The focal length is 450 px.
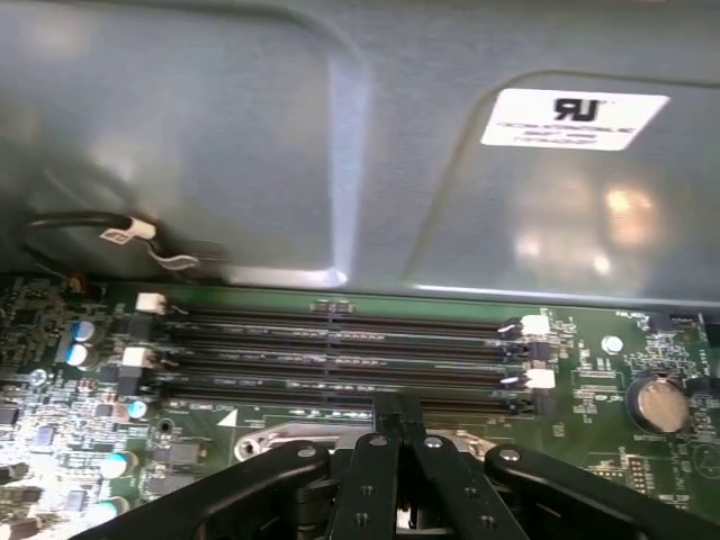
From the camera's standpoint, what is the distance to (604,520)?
0.274 feet

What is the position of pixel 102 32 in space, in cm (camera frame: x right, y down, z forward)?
(-4.3, -4.1, 7.4)

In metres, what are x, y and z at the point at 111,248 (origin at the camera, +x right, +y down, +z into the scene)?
(-0.087, -0.009, 0.154)

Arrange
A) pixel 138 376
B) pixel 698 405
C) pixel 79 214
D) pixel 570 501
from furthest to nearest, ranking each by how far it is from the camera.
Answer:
pixel 698 405
pixel 138 376
pixel 79 214
pixel 570 501

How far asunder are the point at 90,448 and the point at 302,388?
80 millimetres

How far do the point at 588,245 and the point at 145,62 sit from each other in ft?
0.424

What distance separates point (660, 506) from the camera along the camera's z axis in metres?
0.082

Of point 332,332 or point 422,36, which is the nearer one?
point 422,36

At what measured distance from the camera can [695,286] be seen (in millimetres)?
169

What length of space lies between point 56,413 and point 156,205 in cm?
9.6

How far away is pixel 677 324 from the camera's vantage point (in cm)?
19.0

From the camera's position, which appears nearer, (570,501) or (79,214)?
(570,501)

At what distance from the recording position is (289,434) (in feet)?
0.545

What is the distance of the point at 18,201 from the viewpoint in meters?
0.127

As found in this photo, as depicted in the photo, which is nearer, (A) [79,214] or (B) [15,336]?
(A) [79,214]

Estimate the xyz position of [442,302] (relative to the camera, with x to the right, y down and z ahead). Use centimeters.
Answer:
(3.4, 1.1, 18.5)

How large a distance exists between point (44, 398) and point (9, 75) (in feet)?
0.423

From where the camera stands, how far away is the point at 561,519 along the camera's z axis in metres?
0.092

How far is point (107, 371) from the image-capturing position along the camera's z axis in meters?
0.170

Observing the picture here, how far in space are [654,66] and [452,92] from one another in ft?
0.106

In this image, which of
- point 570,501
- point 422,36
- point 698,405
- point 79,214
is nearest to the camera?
point 422,36

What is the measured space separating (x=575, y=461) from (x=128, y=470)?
0.544 feet

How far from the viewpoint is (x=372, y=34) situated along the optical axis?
0.068 metres
